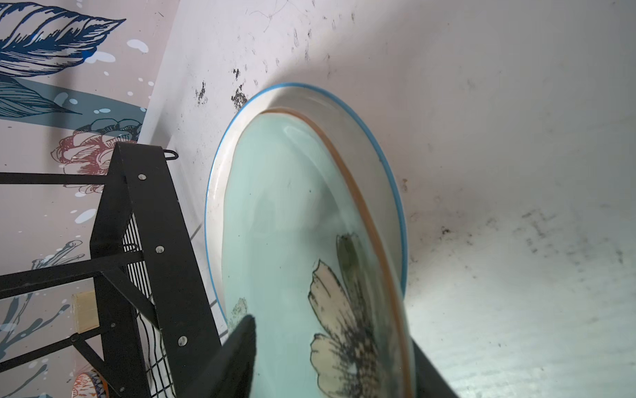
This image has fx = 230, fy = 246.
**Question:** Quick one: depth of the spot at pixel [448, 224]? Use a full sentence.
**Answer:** The depth of the spot at pixel [448, 224] is 13.3 centimeters.

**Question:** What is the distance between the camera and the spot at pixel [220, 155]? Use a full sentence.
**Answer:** The distance from the camera to the spot at pixel [220, 155] is 22.1 centimeters.

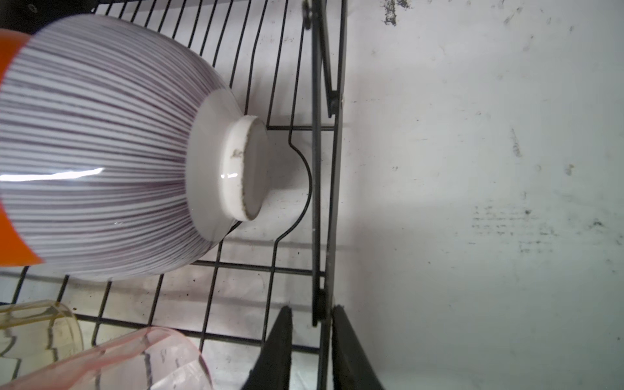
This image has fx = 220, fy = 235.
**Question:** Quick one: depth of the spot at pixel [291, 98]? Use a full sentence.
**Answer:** The depth of the spot at pixel [291, 98] is 18.6 centimeters.

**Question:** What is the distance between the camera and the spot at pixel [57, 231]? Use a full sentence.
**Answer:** The distance from the camera to the spot at pixel [57, 231] is 7.4 centimeters.

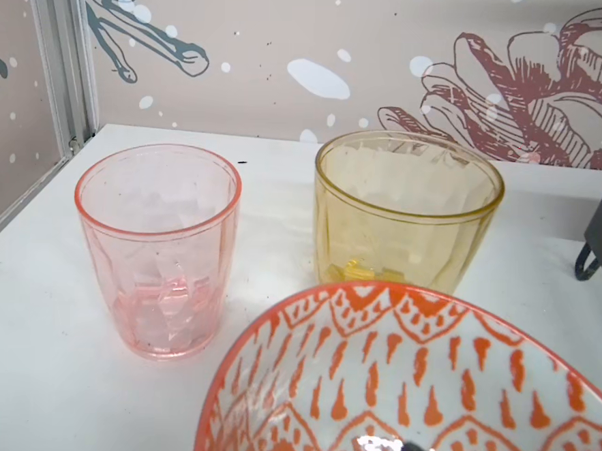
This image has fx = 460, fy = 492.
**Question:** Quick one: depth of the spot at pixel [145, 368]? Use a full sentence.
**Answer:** The depth of the spot at pixel [145, 368] is 24.3 centimeters.

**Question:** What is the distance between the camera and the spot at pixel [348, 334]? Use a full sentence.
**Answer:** The distance from the camera to the spot at pixel [348, 334] is 16.5 centimeters.

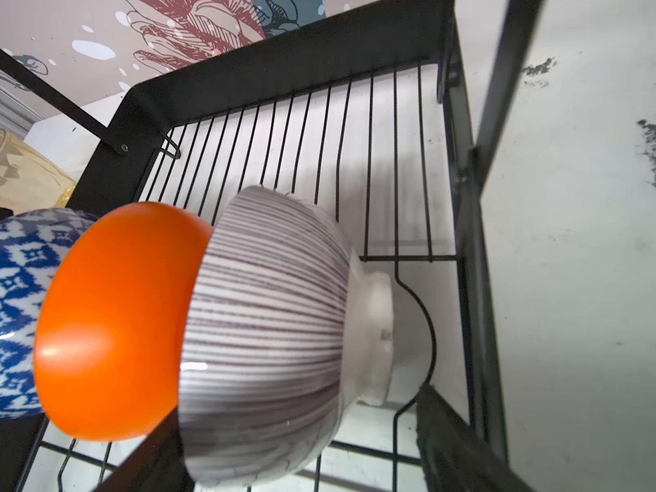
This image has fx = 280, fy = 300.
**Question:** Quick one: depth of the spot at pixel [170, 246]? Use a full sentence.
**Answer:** The depth of the spot at pixel [170, 246] is 11.8 centimeters.

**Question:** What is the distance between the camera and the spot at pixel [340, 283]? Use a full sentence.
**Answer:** The distance from the camera to the spot at pixel [340, 283] is 9.0 centimeters.

